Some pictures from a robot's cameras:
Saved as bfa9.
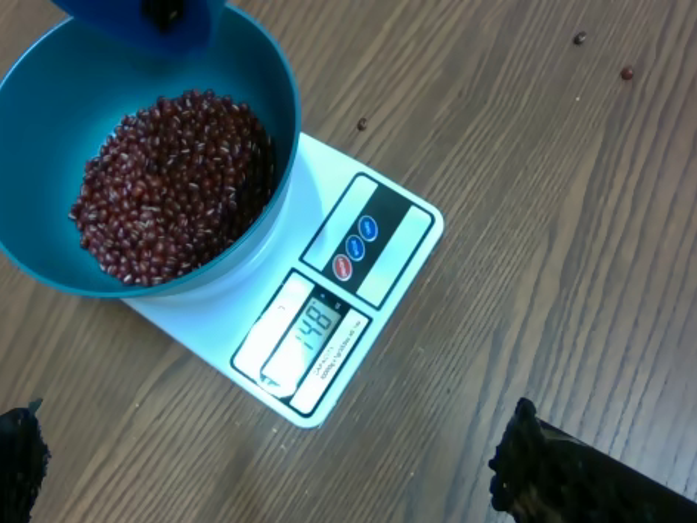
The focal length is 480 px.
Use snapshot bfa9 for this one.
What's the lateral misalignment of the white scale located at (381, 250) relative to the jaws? 61 mm to the right.
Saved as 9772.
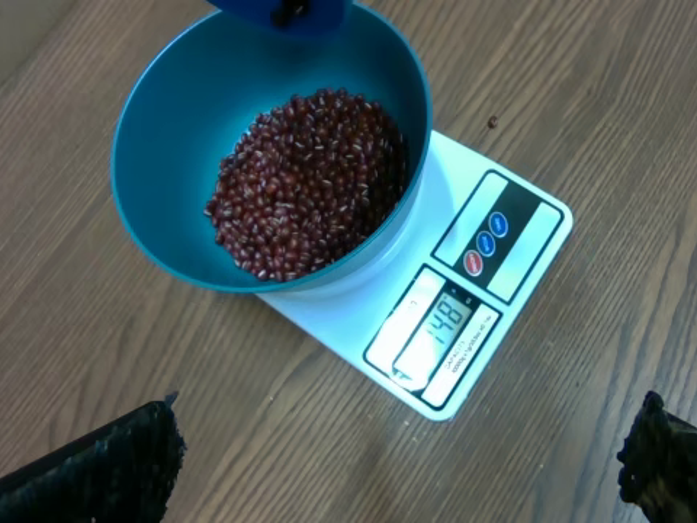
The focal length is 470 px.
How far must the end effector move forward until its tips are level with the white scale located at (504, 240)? Around 191 mm.
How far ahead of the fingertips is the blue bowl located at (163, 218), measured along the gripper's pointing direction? Around 167 mm.
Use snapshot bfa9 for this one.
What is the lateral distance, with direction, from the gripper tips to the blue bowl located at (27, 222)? 134 mm to the left.
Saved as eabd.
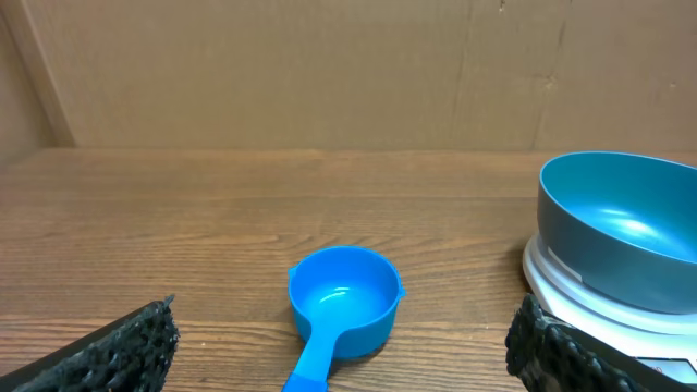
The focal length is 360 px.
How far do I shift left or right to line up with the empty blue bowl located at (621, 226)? 266 mm to the right.
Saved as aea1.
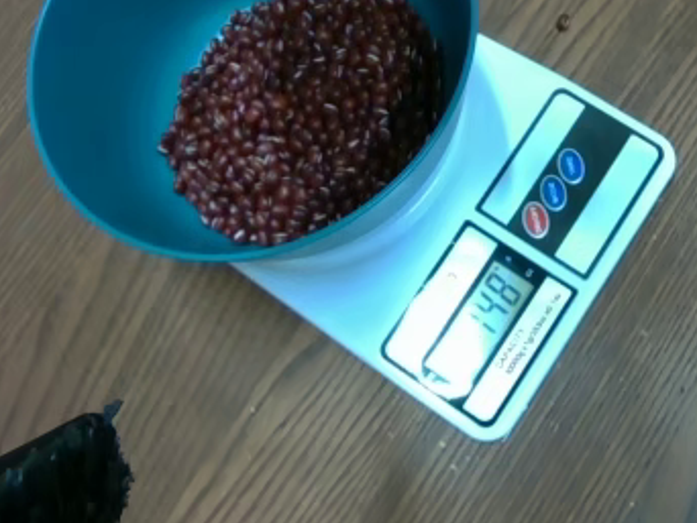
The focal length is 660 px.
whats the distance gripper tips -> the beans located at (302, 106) Around 199 mm.
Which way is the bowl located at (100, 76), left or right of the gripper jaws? Left.
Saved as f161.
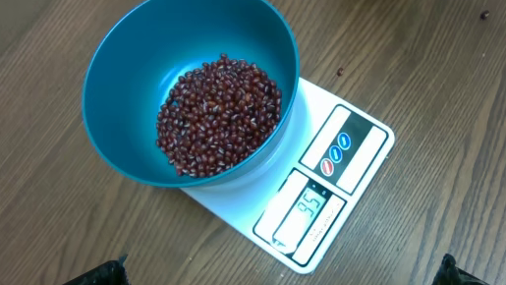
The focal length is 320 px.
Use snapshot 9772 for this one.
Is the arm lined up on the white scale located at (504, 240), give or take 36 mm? No.
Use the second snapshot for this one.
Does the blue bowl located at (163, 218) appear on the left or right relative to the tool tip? Left.
